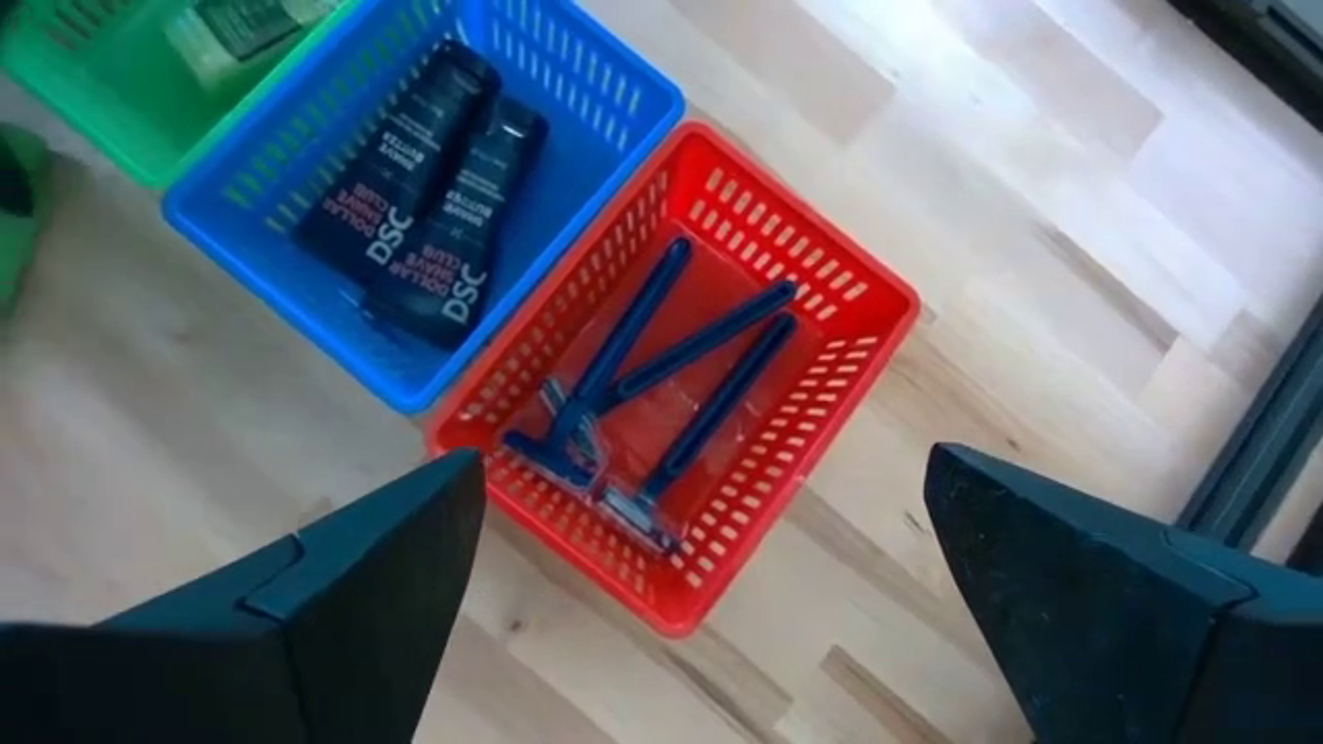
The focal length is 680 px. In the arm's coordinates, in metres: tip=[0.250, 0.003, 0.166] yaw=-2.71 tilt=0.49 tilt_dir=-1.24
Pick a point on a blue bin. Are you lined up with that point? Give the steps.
Blue bin: pixel (290, 228)
Spot straight below the gripper: (662, 469)
Offset right in the image: about -0.154 m
Offset up in the image: about 0.098 m
Image right, in the arm's axes = (cos(yaw), sin(yaw)) = (cos(-2.71), sin(-2.71)) = (-0.908, -0.418)
Image up, in the arm's axes = (-sin(yaw), cos(yaw)) = (0.418, -0.908)
Move = offset right * image right + offset up * image up = -0.154 * (-0.908, -0.418) + 0.098 * (0.418, -0.908) = (0.181, -0.025) m
Goal = tip + move = (0.250, 0.003) + (0.181, -0.025) = (0.431, -0.022) m
Length of the move = sqrt(0.181^2 + (-0.025)^2) = 0.183 m
Lined up (within 0.02 m)? 0.183 >= 0.02, so no
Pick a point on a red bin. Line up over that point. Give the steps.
Red bin: pixel (774, 459)
Spot straight below the gripper: (662, 469)
Offset right in the image: about 0.041 m
Offset up in the image: about 0.004 m
Image right, in the arm's axes = (cos(yaw), sin(yaw)) = (cos(-2.71), sin(-2.71)) = (-0.908, -0.418)
Image up, in the arm's axes = (-sin(yaw), cos(yaw)) = (0.418, -0.908)
Move = offset right * image right + offset up * image up = 0.041 * (-0.908, -0.418) + 0.004 * (0.418, -0.908) = (-0.036, -0.021) m
Goal = tip + move = (0.250, 0.003) + (-0.036, -0.021) = (0.214, -0.018) m
Length of the move = sqrt((-0.036)^2 + (-0.021)^2) = 0.042 m
Lined up to begin with (within 0.02 m)? 0.042 >= 0.02, so no
